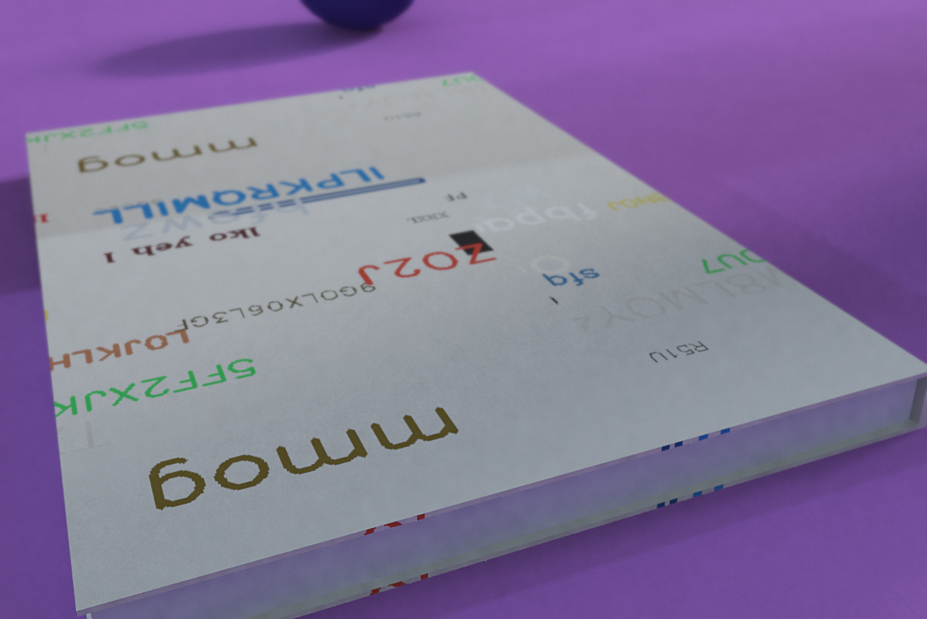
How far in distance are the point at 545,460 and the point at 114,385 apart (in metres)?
0.082

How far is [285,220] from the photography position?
0.258 m

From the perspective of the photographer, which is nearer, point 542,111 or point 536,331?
point 536,331

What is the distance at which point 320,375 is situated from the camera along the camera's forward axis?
19.3 cm

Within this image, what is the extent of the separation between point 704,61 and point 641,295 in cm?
23.5

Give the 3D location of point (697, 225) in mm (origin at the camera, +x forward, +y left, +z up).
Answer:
(249, -56, 20)

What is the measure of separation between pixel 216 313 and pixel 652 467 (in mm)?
96

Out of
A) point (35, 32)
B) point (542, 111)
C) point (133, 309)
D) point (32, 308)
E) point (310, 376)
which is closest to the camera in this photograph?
point (310, 376)

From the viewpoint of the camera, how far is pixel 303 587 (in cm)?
15.8

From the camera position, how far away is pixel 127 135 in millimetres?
318

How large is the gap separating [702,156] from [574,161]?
5.9 centimetres

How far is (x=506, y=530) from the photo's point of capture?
0.554 feet

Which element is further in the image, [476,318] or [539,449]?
[476,318]

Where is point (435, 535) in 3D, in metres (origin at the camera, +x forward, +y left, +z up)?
(0.163, 0.004, -0.036)

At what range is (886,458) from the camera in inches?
7.41

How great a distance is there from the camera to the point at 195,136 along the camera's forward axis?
316mm

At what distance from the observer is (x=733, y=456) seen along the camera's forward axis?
0.597 feet
